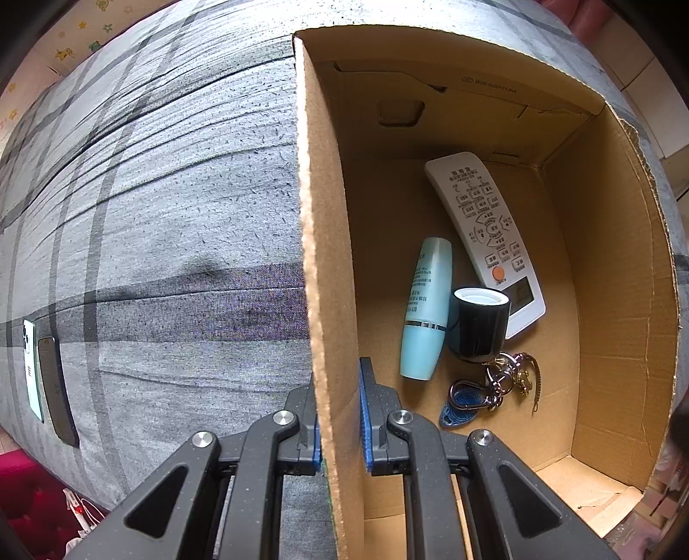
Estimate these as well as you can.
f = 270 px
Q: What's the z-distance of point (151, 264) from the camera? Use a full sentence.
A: The estimated depth of point (151, 264) from the camera is 19.0 centimetres.
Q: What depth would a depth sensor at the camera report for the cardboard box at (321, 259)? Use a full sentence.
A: From the lens, the cardboard box at (321, 259) is about 6.8 centimetres away.
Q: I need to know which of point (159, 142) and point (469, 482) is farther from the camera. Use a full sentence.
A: Looking at point (159, 142) and point (469, 482), the one further back is point (159, 142).
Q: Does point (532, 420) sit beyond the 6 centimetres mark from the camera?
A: yes
